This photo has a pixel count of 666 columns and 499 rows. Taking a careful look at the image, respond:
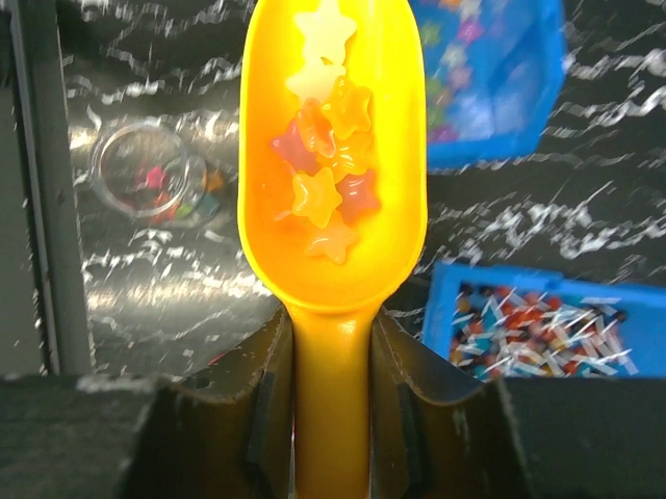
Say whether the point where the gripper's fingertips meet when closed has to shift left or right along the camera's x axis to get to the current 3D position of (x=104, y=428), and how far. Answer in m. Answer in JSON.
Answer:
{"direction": "left", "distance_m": 0.017}

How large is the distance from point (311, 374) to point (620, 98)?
1.601ft

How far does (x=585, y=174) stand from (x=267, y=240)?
43.3cm

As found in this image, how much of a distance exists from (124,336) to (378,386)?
1.196ft

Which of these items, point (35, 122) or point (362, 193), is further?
point (35, 122)

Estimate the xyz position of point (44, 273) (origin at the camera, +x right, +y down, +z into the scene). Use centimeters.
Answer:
(-28.0, 1.9, 38.5)

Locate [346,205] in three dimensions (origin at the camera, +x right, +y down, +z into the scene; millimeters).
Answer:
(3, -14, 118)

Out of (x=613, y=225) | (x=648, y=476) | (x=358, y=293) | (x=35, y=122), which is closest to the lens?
(x=648, y=476)

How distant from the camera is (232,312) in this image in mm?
401

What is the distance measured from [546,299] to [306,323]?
1.259 ft

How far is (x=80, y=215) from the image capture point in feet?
1.256

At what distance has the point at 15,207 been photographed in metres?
0.374

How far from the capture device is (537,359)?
416 mm

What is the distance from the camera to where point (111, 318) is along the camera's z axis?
39.0 centimetres

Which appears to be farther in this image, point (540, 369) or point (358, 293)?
point (540, 369)

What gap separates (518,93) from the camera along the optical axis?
28.6 centimetres

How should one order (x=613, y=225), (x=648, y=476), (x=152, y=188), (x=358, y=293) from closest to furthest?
(x=648, y=476) < (x=358, y=293) < (x=152, y=188) < (x=613, y=225)

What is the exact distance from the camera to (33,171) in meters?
0.379

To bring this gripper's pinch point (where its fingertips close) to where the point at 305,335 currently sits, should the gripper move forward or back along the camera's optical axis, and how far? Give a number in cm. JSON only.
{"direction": "back", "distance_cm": 3.4}

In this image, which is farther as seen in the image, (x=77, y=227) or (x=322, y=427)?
(x=77, y=227)

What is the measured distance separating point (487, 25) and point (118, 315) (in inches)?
16.53

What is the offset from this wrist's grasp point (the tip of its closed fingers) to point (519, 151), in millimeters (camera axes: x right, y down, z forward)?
(130, -91, 135)

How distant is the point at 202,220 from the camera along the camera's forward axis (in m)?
0.374

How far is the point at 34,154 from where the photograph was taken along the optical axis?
0.378 meters

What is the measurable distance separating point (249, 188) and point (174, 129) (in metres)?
0.316

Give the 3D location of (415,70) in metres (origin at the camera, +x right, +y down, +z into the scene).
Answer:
(0.022, -0.053, 0.116)

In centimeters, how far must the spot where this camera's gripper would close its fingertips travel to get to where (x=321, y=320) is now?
3.6
